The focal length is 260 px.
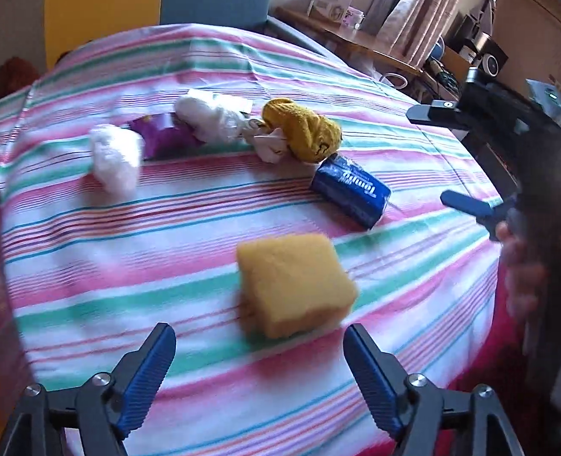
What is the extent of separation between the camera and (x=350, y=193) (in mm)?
236

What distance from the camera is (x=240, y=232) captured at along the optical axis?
20.5 cm

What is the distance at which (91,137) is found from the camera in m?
0.169

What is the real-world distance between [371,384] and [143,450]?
134 mm

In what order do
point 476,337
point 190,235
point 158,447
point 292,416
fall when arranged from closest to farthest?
point 158,447 < point 292,416 < point 190,235 < point 476,337

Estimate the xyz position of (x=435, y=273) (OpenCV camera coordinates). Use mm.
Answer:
(171, 45, 248)

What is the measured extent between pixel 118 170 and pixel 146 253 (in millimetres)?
67

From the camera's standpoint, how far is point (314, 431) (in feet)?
0.434

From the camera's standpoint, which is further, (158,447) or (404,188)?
(404,188)

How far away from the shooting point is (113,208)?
0.588ft

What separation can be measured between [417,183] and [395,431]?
352 mm

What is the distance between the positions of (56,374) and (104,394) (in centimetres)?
10.0

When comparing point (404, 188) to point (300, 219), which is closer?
point (300, 219)

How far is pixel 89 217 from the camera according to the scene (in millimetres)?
166

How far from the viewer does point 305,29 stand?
2.770ft

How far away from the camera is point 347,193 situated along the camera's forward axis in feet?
0.776

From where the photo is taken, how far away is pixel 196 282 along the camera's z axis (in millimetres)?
171

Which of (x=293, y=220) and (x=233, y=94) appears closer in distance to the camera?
(x=293, y=220)

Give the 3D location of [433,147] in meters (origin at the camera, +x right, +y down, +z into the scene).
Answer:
(0.309, -0.167, 0.448)

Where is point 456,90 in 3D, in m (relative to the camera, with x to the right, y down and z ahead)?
(1.195, -0.953, 1.294)

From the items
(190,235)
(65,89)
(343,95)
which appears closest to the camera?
(190,235)

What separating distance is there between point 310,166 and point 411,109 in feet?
0.425

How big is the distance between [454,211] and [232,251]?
337 millimetres
